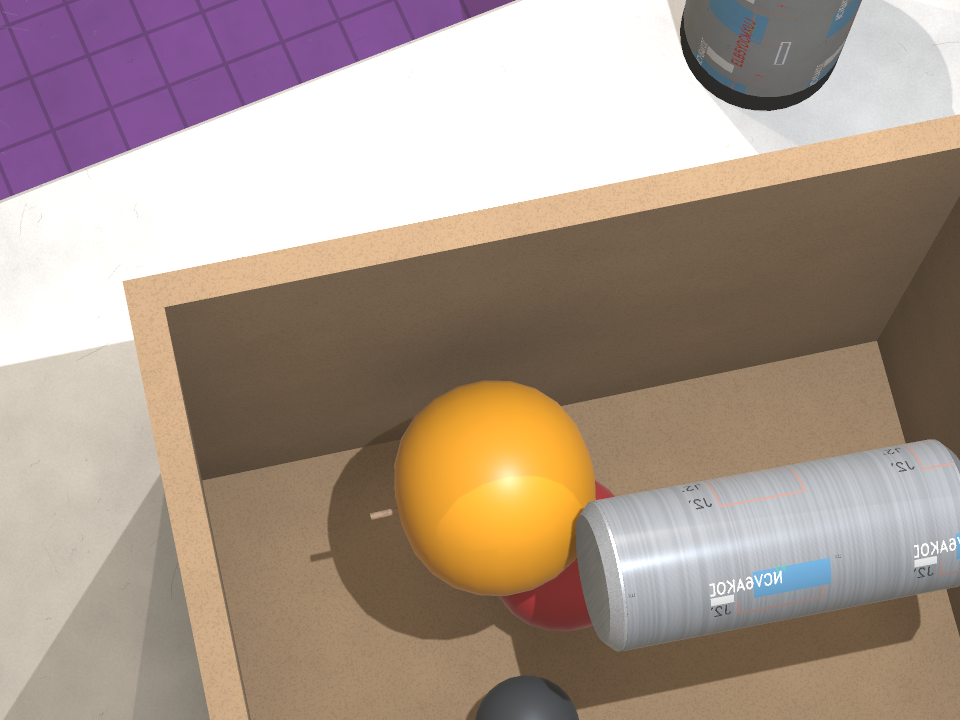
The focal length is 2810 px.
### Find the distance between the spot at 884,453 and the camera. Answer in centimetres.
98.7 cm.

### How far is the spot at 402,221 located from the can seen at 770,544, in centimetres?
25.7 cm.

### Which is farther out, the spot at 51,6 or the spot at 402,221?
The spot at 51,6.

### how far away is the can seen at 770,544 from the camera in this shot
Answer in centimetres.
96.1 cm.

